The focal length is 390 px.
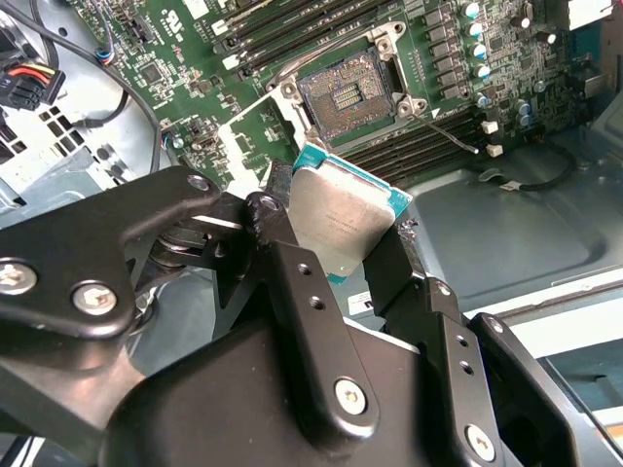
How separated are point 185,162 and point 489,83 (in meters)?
0.237

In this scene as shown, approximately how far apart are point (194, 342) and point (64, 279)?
24.1cm

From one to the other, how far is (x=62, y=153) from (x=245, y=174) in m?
0.135

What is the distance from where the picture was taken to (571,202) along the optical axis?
239 millimetres

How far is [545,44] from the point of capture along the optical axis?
0.258 metres

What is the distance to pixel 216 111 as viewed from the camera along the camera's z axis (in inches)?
11.36

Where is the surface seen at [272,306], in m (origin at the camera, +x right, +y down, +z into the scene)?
(-0.008, 0.017, 0.085)

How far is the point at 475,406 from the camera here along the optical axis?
0.075 m

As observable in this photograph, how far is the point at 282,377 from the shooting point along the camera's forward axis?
0.224 ft

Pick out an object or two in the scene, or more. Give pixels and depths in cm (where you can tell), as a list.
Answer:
- cpu (343, 219): 14.2 cm
- thin wire locking lever (455, 140)

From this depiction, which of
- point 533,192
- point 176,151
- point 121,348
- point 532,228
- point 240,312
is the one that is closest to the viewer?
point 121,348

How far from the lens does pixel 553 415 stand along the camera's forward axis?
84 mm

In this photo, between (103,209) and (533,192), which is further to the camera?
(533,192)

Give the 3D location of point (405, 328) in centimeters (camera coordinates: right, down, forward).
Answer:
(2.8, 2.8, 11.2)

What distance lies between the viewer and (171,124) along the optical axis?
29.4cm

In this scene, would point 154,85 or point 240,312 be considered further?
point 154,85

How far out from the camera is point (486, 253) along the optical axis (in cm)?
24.2

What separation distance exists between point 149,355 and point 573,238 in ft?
1.014
